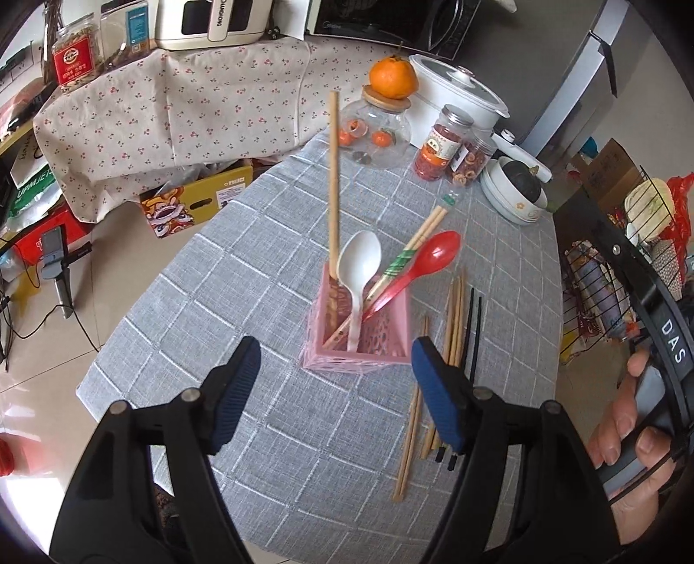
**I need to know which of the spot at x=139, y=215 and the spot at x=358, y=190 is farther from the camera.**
the spot at x=139, y=215

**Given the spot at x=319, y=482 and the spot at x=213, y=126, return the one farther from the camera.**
the spot at x=213, y=126

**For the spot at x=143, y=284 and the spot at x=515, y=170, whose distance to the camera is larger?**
the spot at x=143, y=284

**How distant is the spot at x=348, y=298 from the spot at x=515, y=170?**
around 45.0 cm

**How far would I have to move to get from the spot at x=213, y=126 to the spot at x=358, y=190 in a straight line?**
around 34.6 cm

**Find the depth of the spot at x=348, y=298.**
around 22.9 cm

